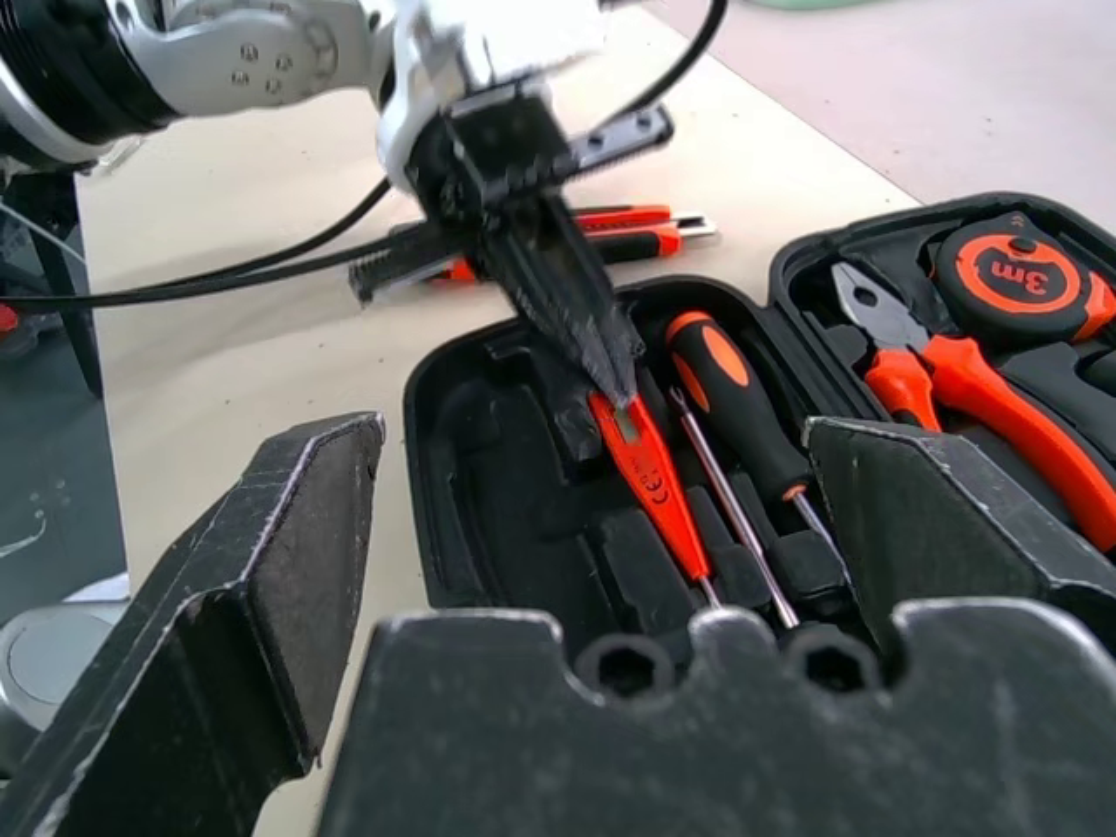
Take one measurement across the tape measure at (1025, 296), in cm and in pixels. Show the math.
Real span ≈ 6.3 cm
Opposite edges: (949, 235), (1079, 340)
Span in pixels = √((1079 - 949)² + (340 - 235)²) = 167 px
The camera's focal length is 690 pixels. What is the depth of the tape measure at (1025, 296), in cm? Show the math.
Depth = focal length · real span / span in pixels = 690 · 6.3 / 167 = 26.0 cm
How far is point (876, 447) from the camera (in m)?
0.083
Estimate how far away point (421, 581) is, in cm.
23.6
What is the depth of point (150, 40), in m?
0.236
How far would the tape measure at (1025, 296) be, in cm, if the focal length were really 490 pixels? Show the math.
Depth = focal length · real span / span in pixels = 490 · 6.3 / 167 = 18.5 cm
